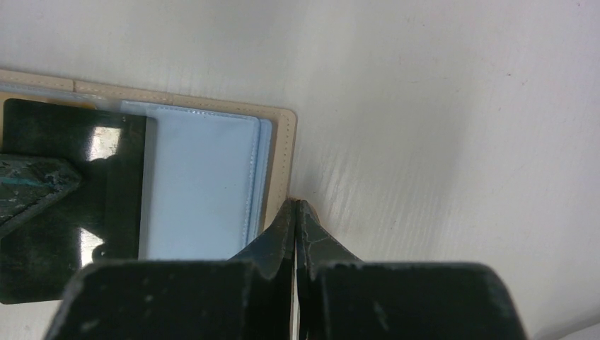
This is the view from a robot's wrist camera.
Q: Please compare pixel <137, 168> and pixel <235, 282> and say which is nearer to the camera.
A: pixel <137, 168> B: pixel <235, 282>
A: B: pixel <235, 282>
Q: i need the depth for pixel <168, 250>
A: 14.8 centimetres B: 30.6 centimetres C: 7.1 centimetres
A: A: 14.8 centimetres
Q: Is pixel <251, 131> more than 8 centimetres from where the picture was taken?
A: No B: Yes
A: B: Yes
Q: What's the z-distance of pixel <427, 250> from the camera?
A: 7.6 centimetres B: 16.3 centimetres
A: B: 16.3 centimetres
